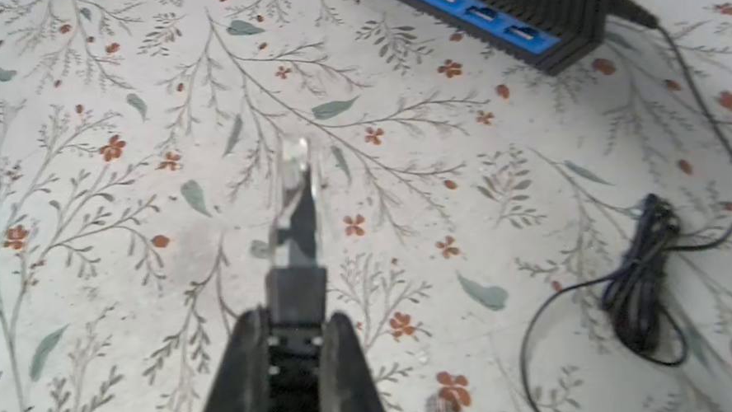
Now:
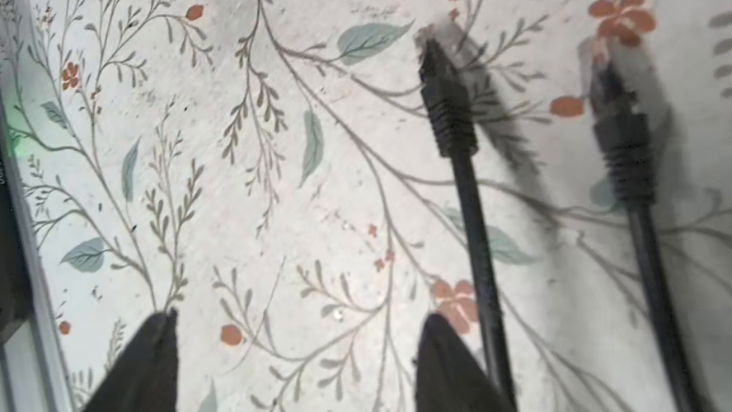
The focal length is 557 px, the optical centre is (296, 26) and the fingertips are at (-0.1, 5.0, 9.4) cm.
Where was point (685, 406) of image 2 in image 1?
out of view
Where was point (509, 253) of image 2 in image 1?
out of view
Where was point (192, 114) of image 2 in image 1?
[128, 325]
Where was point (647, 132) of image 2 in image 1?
out of view
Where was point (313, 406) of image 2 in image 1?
out of view
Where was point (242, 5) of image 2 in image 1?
[203, 256]
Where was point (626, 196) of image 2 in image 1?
out of view
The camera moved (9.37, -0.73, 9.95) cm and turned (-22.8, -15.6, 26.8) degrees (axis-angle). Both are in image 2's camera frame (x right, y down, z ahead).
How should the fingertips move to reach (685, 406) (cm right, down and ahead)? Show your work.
In image 1: out of view, so can't triangulate
Depth ≈ 13.2 cm
Right of the camera ≈ 9.3 cm
Down from the camera ≈ 8.5 cm
From the fingertips = (right, down, depth) - fingertips = (9.3, 8.5, 13.2) - (-0.1, 5.0, 9.4) = (9.4, 3.5, 3.8) cm
Between the fingers? no
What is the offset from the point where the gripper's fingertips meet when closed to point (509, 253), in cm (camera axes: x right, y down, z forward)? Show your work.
In image 1: out of view, so can't triangulate
Depth ≈ 16.8 cm
Right of the camera ≈ 6.4 cm
Down from the camera ≈ 6.4 cm
From the fingertips = (right, down, depth) - fingertips = (6.4, 6.4, 16.8) - (-0.1, 5.0, 9.4) = (6.5, 1.4, 7.4) cm
Between the fingers? no
